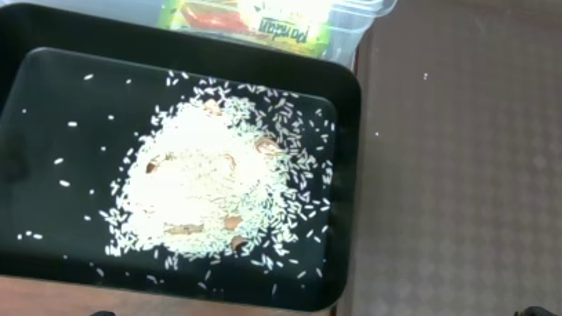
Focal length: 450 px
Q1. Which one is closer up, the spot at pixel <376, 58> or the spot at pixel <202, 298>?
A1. The spot at pixel <202, 298>

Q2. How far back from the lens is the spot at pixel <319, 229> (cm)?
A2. Roughly 33.8 centimetres

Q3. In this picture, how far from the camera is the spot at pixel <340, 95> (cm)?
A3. Roughly 36.4 centimetres

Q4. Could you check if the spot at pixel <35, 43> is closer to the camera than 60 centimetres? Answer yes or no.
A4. Yes

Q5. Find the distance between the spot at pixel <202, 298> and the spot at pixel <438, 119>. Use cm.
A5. Roughly 24.5 centimetres

